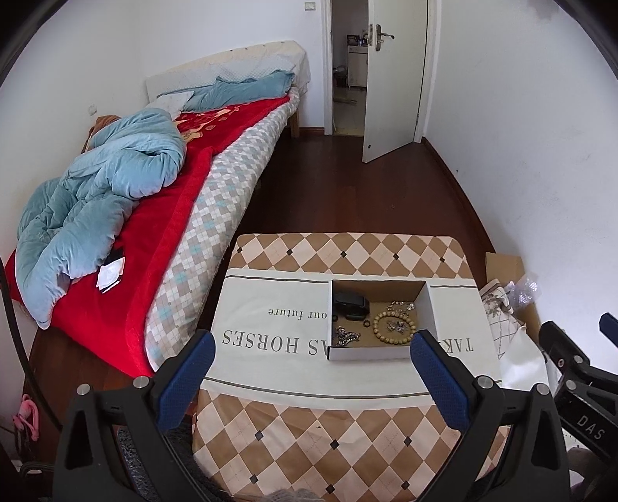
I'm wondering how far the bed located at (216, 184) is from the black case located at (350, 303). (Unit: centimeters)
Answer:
Approximately 57.6cm.
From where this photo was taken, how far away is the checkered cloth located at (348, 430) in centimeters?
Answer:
Approximately 29.5cm.
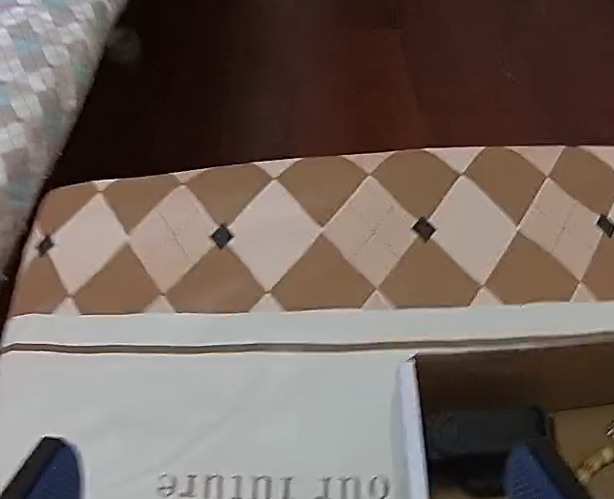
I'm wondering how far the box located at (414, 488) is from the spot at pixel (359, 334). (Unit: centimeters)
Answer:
Approximately 12.3cm.
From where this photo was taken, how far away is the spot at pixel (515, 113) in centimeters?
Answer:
Approximately 107.5cm.
